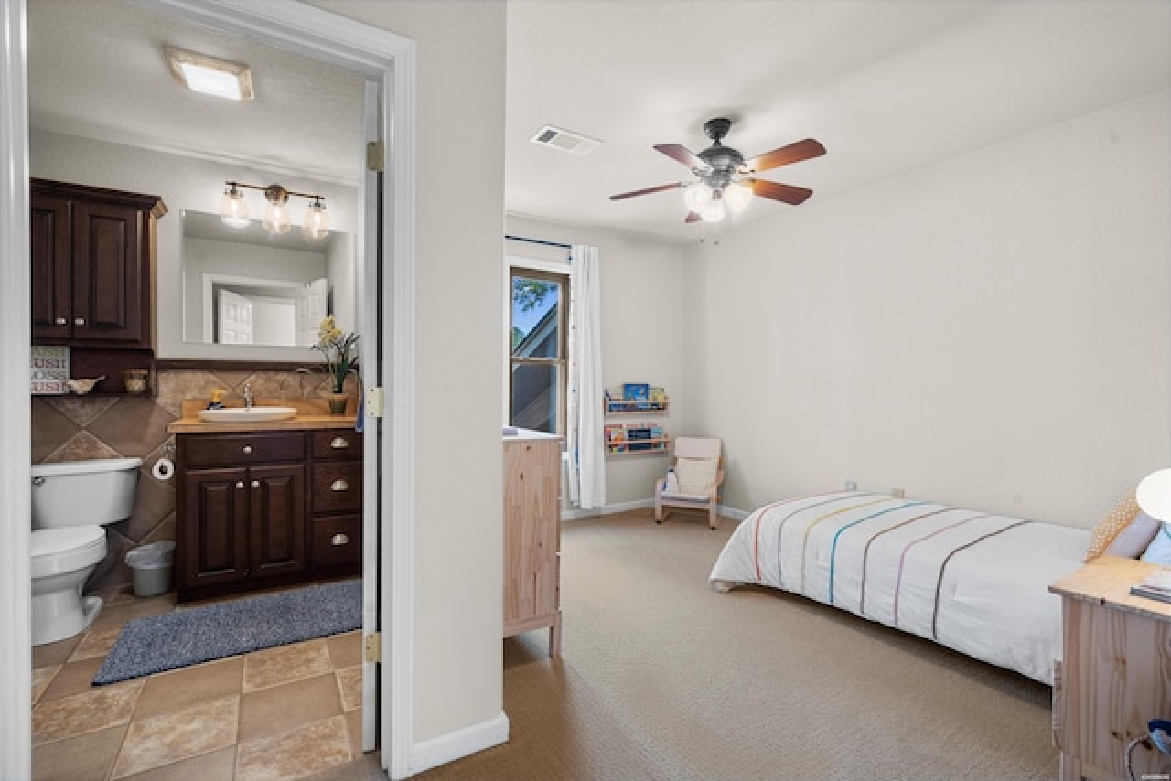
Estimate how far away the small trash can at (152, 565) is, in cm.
303.7
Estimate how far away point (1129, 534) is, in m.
2.236
